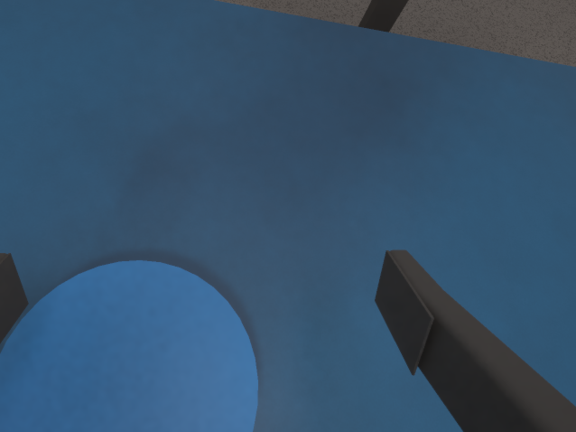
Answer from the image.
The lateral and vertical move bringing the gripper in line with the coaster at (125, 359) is 31 mm left and 44 mm down.
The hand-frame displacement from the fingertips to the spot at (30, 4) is 107 mm left, 76 mm up and 158 mm forward.
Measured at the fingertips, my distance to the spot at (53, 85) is 146 mm.
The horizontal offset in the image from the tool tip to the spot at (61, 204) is 67 mm left.
